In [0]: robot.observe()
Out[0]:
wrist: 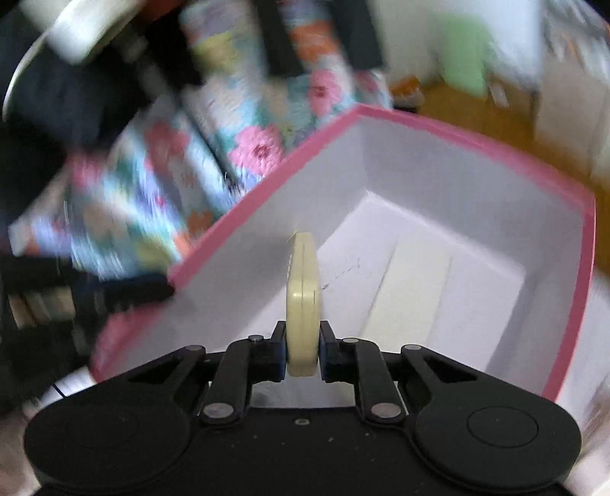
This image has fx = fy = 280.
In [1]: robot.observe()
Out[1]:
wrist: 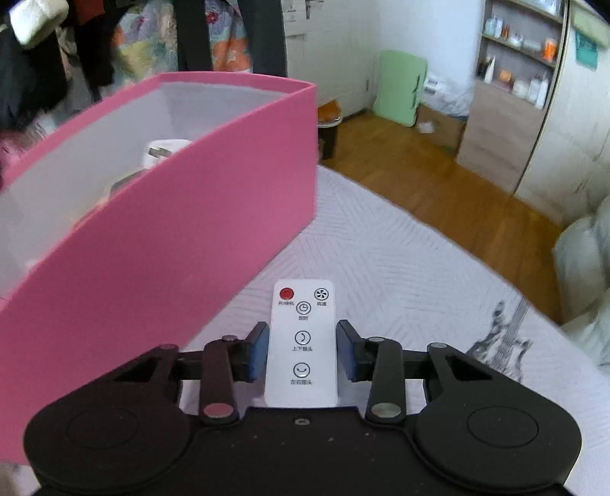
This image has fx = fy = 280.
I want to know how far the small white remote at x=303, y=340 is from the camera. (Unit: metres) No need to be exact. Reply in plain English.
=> Looks like 0.14 m.
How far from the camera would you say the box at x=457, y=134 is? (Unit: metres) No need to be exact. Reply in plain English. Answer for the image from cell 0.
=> It's about 0.17 m away.
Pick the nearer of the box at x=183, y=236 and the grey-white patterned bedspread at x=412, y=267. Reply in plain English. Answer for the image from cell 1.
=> The box is closer.
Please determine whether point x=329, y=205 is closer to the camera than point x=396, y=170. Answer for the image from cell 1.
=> yes
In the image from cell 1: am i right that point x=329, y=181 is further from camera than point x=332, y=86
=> no
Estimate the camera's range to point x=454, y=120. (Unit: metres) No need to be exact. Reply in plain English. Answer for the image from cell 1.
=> Somewhere near 1.50 m.
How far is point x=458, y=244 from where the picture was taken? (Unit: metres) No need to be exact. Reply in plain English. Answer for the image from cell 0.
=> I'd estimate 0.24 m.
